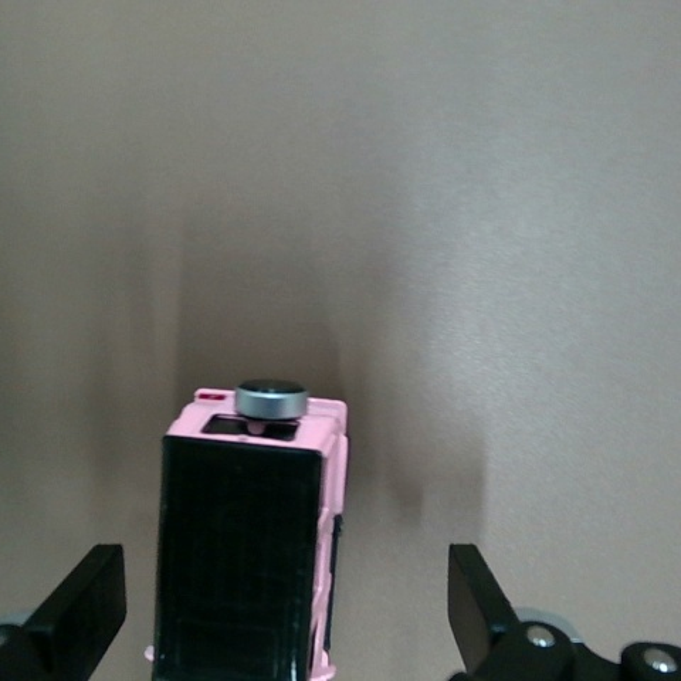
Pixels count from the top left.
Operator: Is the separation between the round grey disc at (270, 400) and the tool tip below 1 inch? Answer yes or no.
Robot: no
